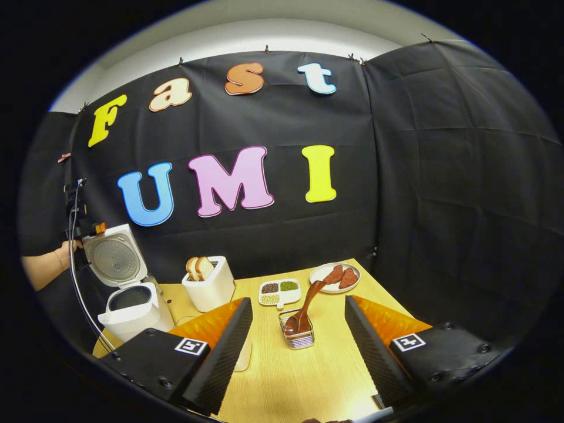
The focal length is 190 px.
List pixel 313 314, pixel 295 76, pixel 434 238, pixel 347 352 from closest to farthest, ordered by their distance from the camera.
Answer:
1. pixel 347 352
2. pixel 313 314
3. pixel 434 238
4. pixel 295 76

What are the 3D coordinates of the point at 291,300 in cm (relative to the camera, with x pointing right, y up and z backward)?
(2.7, -35.3, -59.0)

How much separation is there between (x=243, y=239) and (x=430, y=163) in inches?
38.52

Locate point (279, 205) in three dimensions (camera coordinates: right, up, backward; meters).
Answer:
(-0.010, 0.033, -0.882)

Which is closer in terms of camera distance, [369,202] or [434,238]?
[434,238]

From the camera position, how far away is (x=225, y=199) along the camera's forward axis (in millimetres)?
843

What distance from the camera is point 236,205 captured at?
85.4cm

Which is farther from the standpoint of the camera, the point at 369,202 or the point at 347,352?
the point at 369,202

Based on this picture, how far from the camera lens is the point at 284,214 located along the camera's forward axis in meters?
0.892

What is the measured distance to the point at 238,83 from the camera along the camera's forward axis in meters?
0.740

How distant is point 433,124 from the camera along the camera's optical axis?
55.6 centimetres

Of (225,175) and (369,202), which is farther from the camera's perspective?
(369,202)

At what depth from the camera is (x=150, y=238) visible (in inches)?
31.21

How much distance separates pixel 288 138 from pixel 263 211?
16.11 inches

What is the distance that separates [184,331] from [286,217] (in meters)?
0.819

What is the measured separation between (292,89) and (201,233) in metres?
0.945

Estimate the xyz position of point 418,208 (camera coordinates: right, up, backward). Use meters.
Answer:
(0.649, 0.019, -0.726)

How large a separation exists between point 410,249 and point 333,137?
76.6cm

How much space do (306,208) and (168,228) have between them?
2.294ft

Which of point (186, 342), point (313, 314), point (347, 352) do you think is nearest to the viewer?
point (186, 342)

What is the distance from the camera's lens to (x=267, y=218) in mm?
885

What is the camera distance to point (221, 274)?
62.6 cm

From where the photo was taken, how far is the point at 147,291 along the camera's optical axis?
18.51 inches
